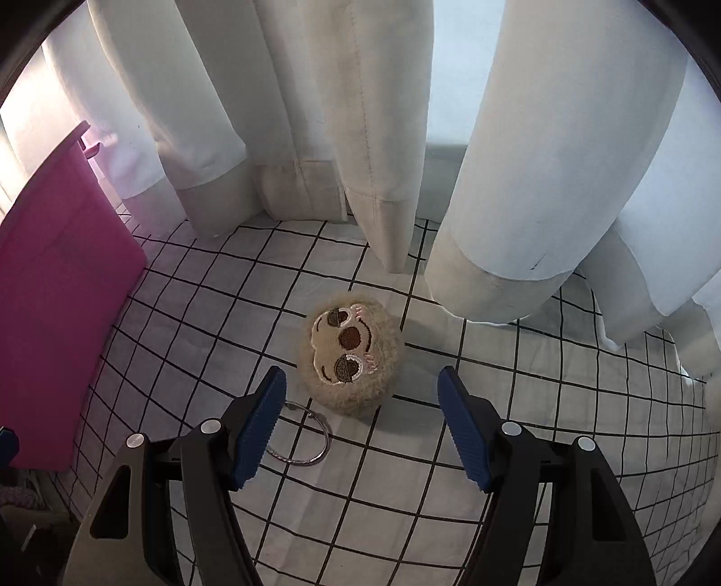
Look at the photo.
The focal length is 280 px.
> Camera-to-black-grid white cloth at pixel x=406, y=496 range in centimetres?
15.1
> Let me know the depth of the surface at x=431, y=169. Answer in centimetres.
20.3
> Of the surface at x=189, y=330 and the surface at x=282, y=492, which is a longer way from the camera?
surface at x=189, y=330
